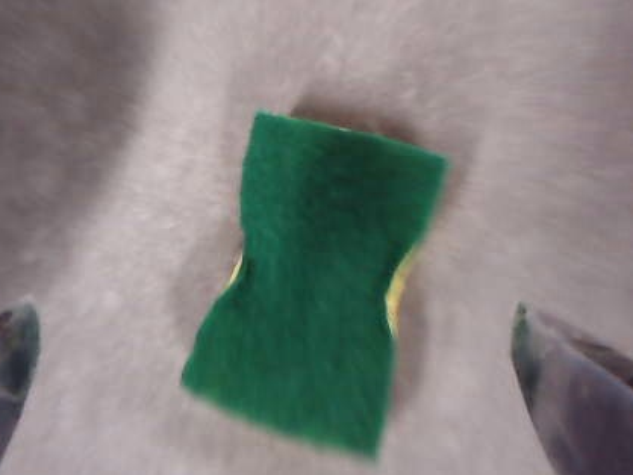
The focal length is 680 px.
In the gripper's forward direction, the gap from the tips to the sponge at pixel x=294, y=342 measures 71 mm.
The gripper's vertical error to the sponge at pixel x=294, y=342, expressed in its own frame, is 53 mm down.
The arm's lateral step to align the jaws with the sponge at pixel x=294, y=342 is 5 mm to the right.
